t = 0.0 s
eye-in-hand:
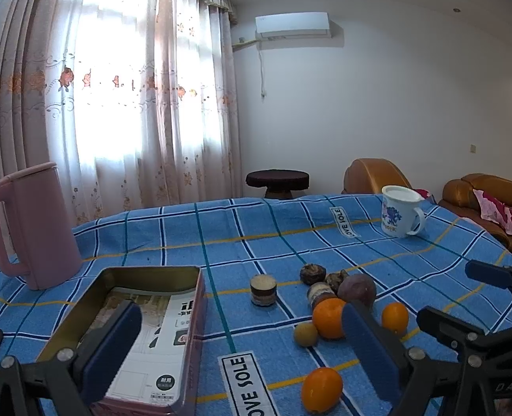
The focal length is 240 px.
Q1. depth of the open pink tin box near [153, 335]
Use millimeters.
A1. 226 mm

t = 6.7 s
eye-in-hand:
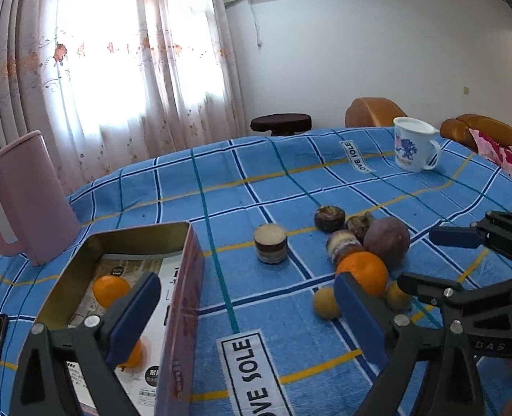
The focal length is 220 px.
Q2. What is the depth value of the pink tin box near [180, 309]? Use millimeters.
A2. 141 mm

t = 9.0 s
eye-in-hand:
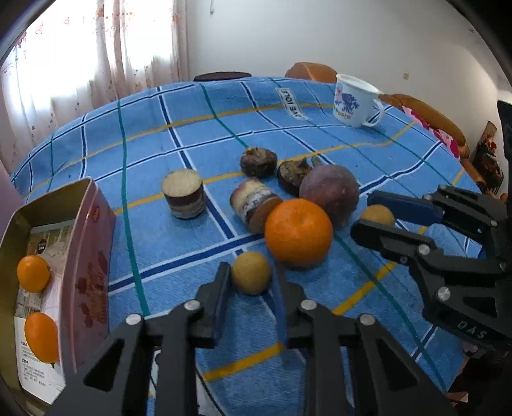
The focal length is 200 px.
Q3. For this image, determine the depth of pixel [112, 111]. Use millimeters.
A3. 236 mm

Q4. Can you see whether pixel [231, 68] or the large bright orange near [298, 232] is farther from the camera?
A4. Pixel [231, 68]

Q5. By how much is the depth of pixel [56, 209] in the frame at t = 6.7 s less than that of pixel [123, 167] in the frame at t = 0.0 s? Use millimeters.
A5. 909 mm

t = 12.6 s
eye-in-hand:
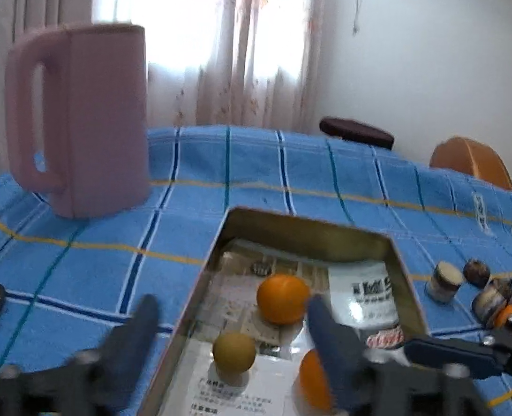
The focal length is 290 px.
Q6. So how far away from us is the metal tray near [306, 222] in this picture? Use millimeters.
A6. 243 mm

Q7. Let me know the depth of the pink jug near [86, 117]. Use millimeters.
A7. 237 mm

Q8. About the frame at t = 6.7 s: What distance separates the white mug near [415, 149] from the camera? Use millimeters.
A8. 345 mm

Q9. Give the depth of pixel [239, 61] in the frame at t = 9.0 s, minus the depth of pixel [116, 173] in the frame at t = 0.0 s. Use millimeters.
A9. 614 mm

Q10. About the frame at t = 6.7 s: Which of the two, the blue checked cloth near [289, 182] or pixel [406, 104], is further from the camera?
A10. Pixel [406, 104]

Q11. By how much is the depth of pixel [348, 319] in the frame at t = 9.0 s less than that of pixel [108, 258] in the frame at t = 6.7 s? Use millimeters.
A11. 169 mm

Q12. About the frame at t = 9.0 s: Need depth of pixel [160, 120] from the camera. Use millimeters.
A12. 263 mm

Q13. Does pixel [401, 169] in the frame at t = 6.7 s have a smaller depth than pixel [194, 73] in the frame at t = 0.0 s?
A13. Yes

